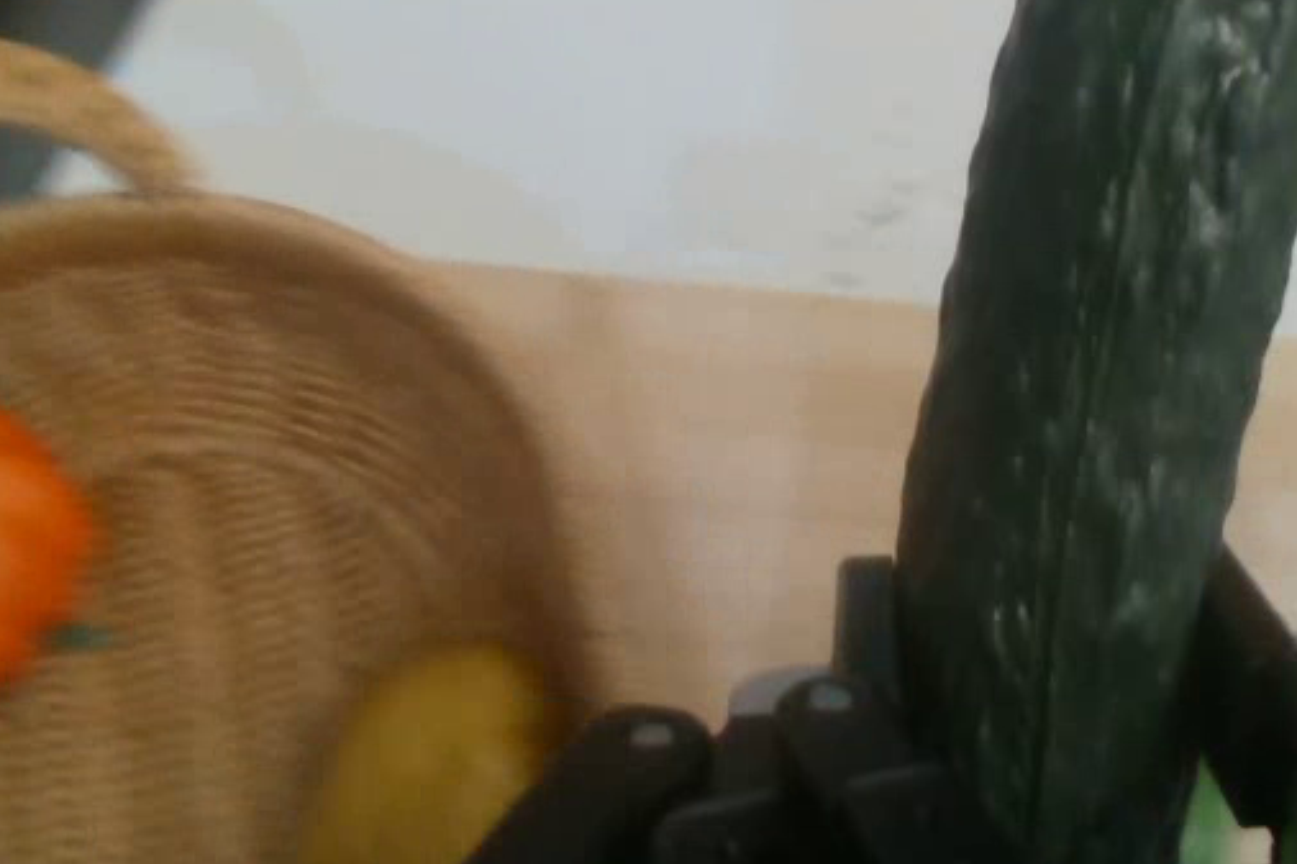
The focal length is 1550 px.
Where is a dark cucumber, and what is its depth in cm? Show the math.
Location: (1172, 55)
Opposite edges: (955, 261), (1268, 328)
Apparent size = √((1268 - 955)² + (328 - 261)²) = 320 px
Physical size ≈ 3.0 cm
Depth = focal length × physical size / apparent size = 1550 × 3.0 / 320 = 14.5 cm
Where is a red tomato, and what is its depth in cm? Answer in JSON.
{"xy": [11, 526], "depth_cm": 36.7}
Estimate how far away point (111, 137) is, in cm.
37.2
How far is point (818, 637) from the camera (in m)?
0.42
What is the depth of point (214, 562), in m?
0.42
